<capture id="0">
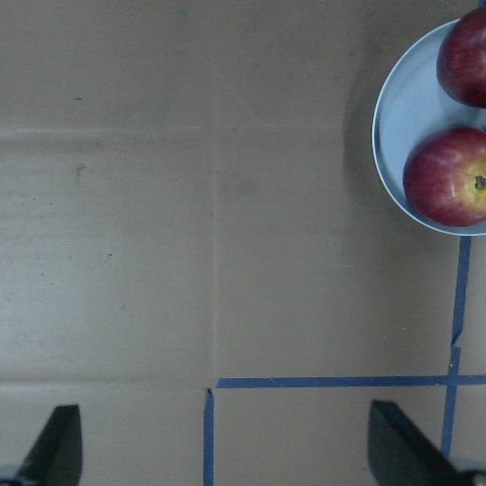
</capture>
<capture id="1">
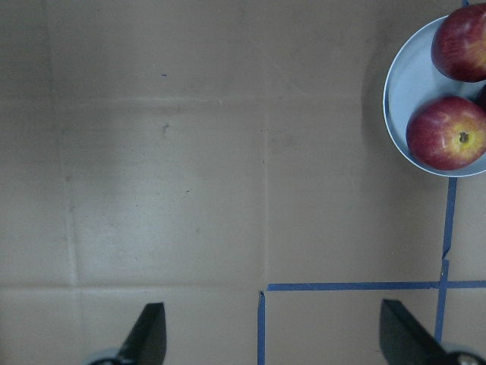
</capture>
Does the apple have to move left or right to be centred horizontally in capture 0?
left
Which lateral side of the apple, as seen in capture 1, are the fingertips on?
left
